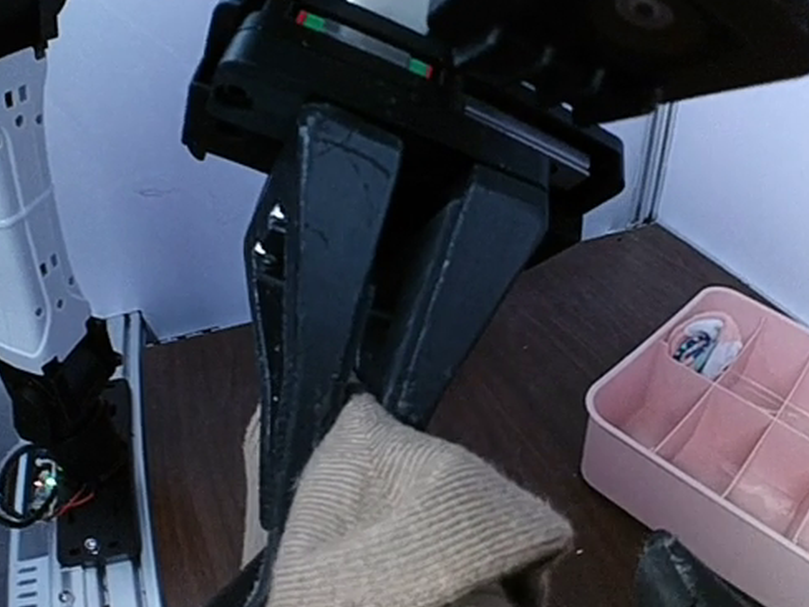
Up or down in the image to point at the tan-brown ribbed sock seen at (413, 561)? Tell me briefly.
Answer: Should be up.
What is the fingertip distance to the pink tray seen at (808, 475)? Tell me briefly.
Answer: Around 407 millimetres to the pink tray seen at (808, 475).
What's the distance from my viewpoint to the tan-brown ribbed sock seen at (413, 561)? Tell me briefly.
Answer: Close to 64 millimetres.
